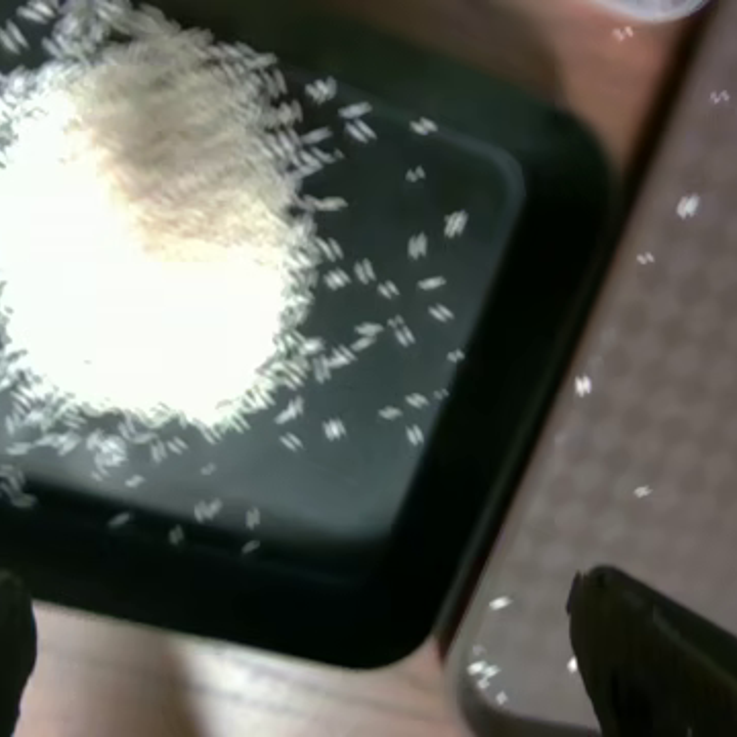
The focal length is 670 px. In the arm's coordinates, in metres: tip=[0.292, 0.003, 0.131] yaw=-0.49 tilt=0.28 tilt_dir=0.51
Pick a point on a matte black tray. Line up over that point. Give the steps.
Matte black tray: at (367, 504)
Going straight down, the gripper lands at: (234, 380)
Offset right in the image ≈ 0.048 m
Offset up in the image ≈ -0.049 m
Image right, in the arm's axes = (cos(yaw), sin(yaw)) = (cos(-0.49), sin(-0.49)) = (0.882, -0.471)
Image up, in the arm's axes = (-sin(yaw), cos(yaw)) = (0.471, 0.882)
Move = offset right × image right + offset up × image up = 0.048 × (0.882, -0.471) + (-0.049) × (0.471, 0.882) = (0.019, -0.066) m
Target = tip + move = (0.292, 0.003) + (0.019, -0.066) = (0.311, -0.063) m
Length of the move = √(0.019² + (-0.066)²) = 0.069 m
Already lined up (within 0.02 m)? 0.069 ≥ 0.02, so no
